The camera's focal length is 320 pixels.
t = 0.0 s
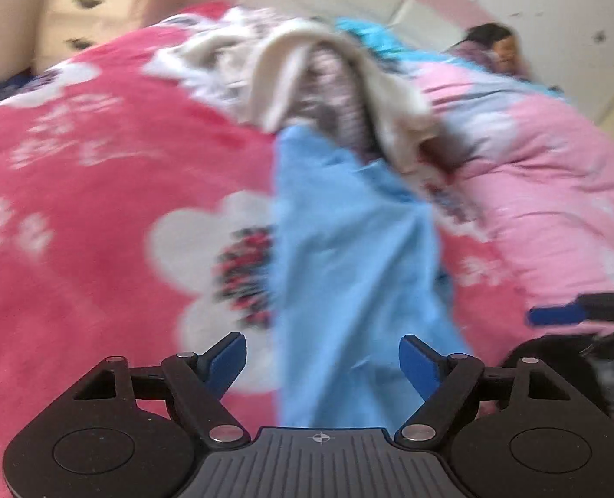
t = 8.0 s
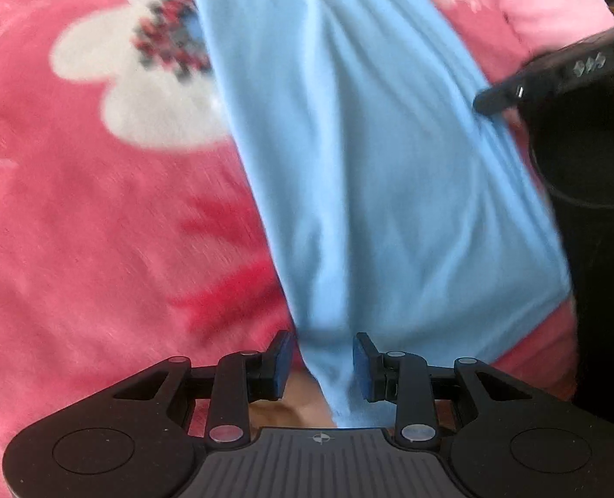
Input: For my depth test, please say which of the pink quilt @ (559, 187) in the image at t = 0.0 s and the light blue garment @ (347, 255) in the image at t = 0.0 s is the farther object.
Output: The pink quilt
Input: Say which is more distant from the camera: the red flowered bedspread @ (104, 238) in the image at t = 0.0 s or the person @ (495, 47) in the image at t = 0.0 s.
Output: The person
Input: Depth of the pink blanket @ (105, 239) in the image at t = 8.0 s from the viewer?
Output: 125mm
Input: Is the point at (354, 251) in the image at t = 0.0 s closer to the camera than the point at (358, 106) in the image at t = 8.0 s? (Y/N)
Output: N
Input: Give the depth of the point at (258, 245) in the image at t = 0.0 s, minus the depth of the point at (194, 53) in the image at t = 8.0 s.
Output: 142mm
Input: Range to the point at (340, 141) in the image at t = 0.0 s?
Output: 518mm
